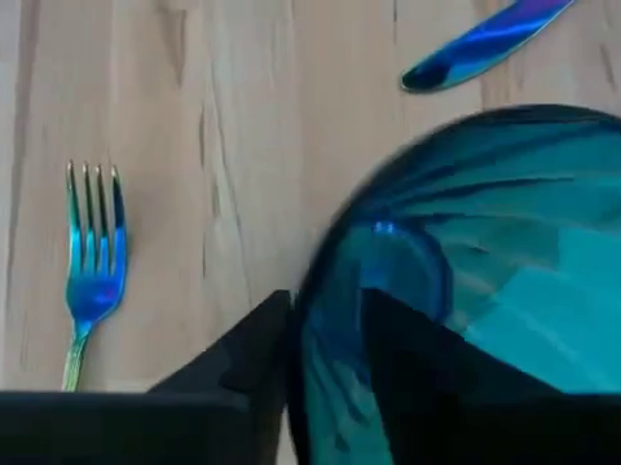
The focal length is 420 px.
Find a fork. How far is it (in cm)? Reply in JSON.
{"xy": [91, 274], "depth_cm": 17.8}
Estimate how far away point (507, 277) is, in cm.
18.0
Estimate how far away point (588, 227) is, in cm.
18.5
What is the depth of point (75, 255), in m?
0.178
